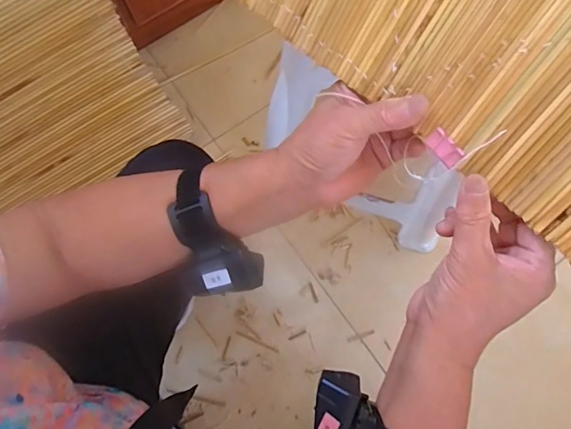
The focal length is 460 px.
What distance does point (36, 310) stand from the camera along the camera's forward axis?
38.4 cm

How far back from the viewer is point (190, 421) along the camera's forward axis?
31.50 inches

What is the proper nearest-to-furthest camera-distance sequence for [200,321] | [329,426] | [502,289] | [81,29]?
[502,289] → [329,426] → [81,29] → [200,321]

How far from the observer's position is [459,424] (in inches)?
11.43

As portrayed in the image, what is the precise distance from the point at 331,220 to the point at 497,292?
0.61m

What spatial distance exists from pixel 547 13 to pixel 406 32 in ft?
0.27

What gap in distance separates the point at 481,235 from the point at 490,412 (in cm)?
70.1

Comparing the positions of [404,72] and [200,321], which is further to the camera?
[200,321]

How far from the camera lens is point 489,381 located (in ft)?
2.81

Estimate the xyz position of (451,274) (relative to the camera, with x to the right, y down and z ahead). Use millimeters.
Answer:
(106, 38, 293)

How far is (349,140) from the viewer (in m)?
0.32

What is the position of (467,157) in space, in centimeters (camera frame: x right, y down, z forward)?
(11.6, -3.6, 29.4)

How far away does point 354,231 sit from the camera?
88.3 centimetres

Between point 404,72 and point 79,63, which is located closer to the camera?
point 404,72

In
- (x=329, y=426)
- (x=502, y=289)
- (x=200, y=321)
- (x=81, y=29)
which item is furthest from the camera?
(x=200, y=321)

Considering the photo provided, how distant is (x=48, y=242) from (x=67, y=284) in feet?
0.14

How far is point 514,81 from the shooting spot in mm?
271

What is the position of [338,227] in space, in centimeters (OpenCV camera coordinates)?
(10.2, 2.4, 88.6)

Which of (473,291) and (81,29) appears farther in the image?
(81,29)

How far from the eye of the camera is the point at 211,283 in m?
0.37

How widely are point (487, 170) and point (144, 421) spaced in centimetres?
40.0

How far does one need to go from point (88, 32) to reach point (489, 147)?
25.06 inches

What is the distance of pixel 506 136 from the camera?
0.917ft
